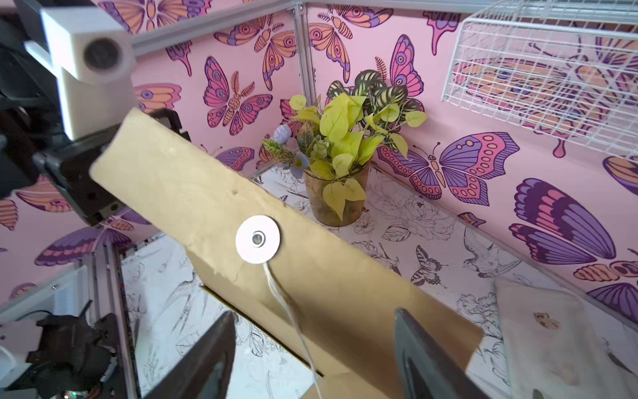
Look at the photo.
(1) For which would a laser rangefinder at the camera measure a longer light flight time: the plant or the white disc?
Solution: the plant
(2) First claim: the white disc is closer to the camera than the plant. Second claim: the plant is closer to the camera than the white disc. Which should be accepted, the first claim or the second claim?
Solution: the first claim
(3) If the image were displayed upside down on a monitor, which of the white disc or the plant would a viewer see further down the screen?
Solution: the plant
